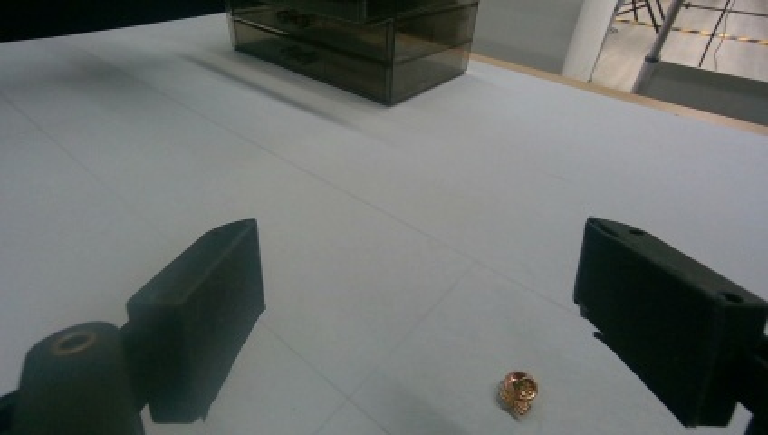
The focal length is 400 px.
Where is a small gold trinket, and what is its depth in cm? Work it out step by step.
Location: (517, 390)
Edges: (505, 405), (532, 378)
Size in pixels = sqrt((532 - 505)^2 + (405 - 378)^2) = 38 px
Actual size: about 1.3 cm
Depth = focal length * actual size / size in pixels = 400 * 1.3 / 38 = 13.7 cm
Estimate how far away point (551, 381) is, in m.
0.150
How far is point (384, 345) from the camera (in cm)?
15.8
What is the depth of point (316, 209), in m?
0.226
